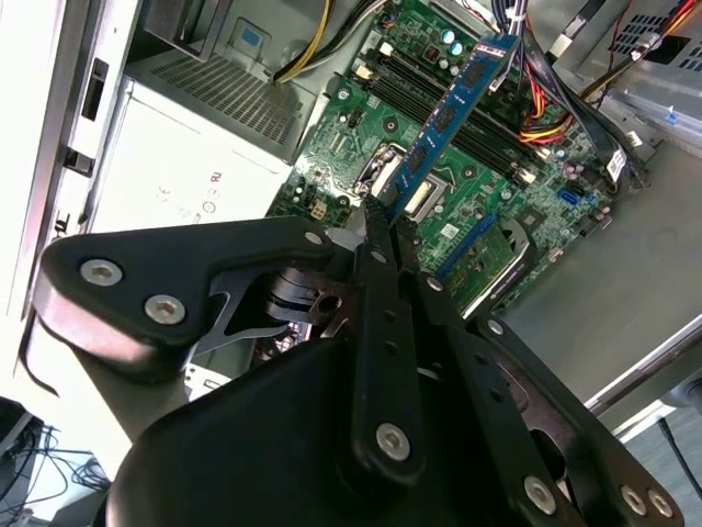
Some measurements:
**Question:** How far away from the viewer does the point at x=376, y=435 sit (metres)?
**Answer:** About 0.06 m from the camera.

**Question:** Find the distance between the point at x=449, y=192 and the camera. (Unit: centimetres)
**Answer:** Approximately 36 cm.

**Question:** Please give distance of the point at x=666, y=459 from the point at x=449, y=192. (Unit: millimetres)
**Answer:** Best guess: 1765 mm.

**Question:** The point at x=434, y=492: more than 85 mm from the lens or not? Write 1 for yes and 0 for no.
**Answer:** 0

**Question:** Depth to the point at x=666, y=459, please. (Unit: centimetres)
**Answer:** Depth: 155 cm.

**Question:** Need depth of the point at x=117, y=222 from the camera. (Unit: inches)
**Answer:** I'd say 9 in.

